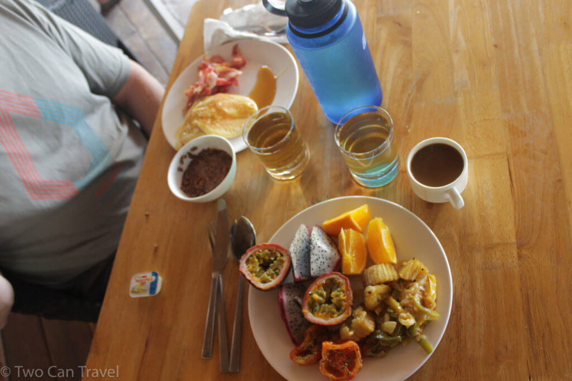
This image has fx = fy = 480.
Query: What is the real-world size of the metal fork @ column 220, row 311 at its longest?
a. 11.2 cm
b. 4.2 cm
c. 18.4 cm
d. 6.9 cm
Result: c.
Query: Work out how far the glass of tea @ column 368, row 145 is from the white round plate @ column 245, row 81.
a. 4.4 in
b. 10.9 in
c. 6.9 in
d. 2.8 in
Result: b.
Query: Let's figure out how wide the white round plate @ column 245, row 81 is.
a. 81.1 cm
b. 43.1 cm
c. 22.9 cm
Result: c.
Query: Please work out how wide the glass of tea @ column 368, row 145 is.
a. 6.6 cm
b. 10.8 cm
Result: a.
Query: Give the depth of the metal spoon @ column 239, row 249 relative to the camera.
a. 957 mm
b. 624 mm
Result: b.
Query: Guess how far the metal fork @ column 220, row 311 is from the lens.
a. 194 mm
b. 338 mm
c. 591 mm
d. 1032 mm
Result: c.
